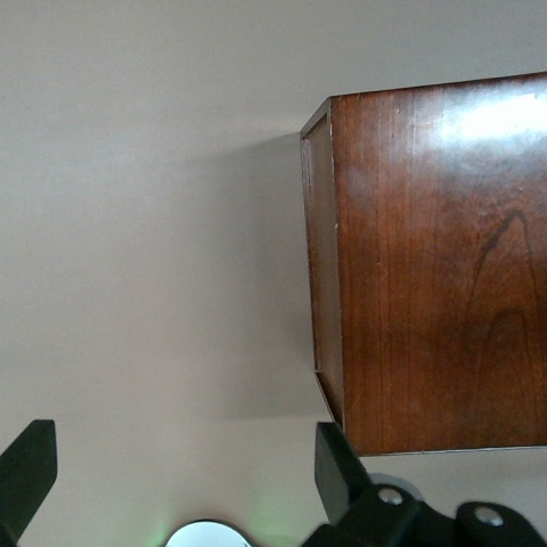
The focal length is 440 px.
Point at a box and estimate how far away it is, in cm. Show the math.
Location: (449, 261)
Endpoints: (436, 86), (455, 448)
Apparent size = √((455 − 436)² + (448 − 86)²) = 362 px
Physical size ≈ 33.6 cm
Depth = focal length × physical size ÷ apparent size = 440 × 33.6 ÷ 362 = 40.8 cm
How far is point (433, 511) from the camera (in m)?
0.11
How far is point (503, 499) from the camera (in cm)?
65.6
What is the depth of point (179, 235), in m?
0.62
